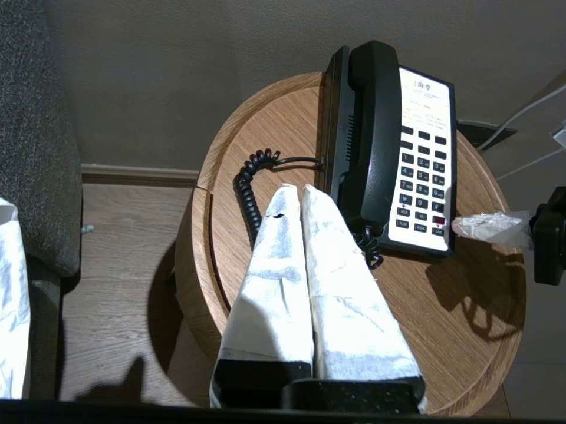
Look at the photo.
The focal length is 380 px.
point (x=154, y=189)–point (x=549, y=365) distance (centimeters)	110.3
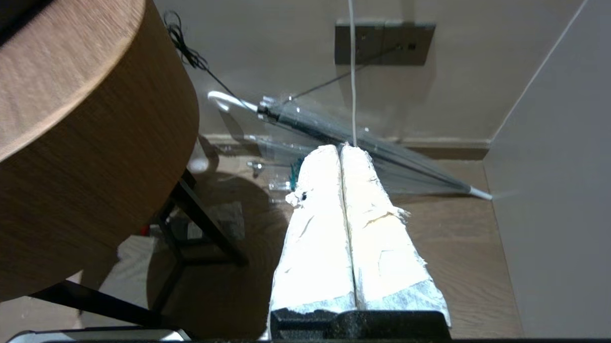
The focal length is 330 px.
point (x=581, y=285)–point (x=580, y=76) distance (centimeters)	33.8
